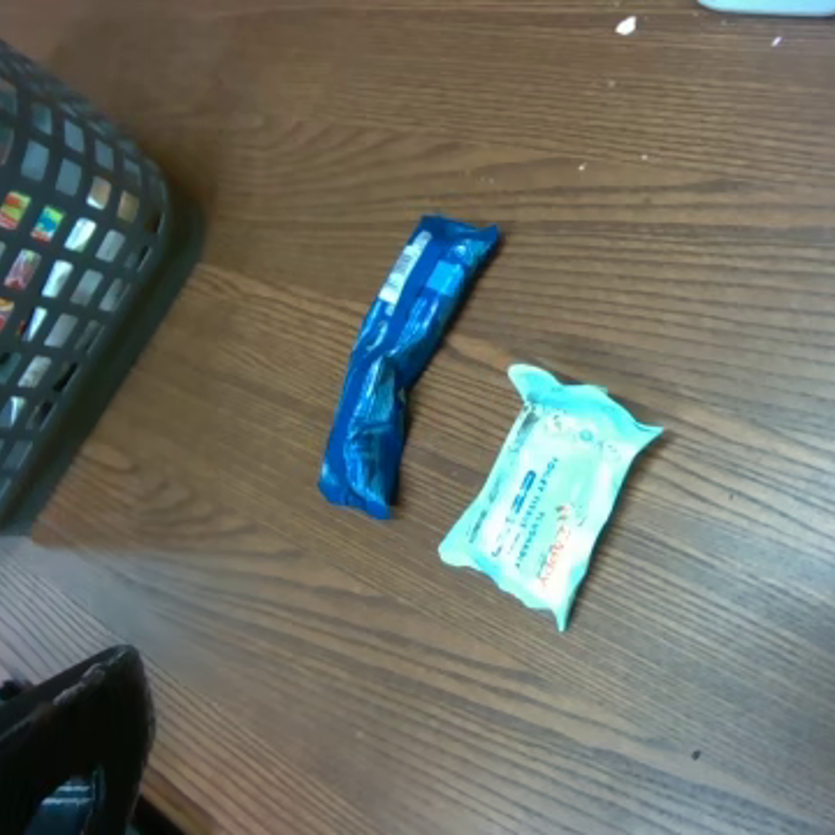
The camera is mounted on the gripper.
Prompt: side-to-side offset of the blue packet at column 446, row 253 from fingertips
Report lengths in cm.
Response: Looks like 3.9 cm to the left.

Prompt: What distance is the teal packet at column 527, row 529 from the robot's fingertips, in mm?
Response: Close to 299 mm.

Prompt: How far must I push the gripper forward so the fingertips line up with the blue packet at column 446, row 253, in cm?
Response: About 37.2 cm along the axis.

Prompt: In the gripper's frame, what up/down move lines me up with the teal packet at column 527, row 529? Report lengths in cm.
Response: It's 14.6 cm down in the gripper's frame.

